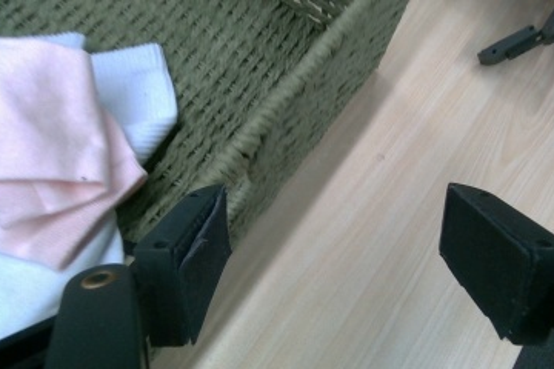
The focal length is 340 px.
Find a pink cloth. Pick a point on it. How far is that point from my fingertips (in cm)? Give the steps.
Where the fingertips would meet: at (331, 206), depth ≈ 11.4 cm
Pink cloth: at (59, 171), depth ≈ 16.4 cm
Ahead = object depth - fingertip depth = 16.4 - 11.4 = 5.0 cm
Right of the fingertips ≈ -13.0 cm
Down from the fingertips ≈ -1.4 cm
Total distance = sqrt(ahead^2 + right^2 + down^2) = sqrt(5.0^2 + (-13.0)^2 + (-1.4)^2) = 14.0 cm
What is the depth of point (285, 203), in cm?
22.7
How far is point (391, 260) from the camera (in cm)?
22.6
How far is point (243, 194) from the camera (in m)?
0.15
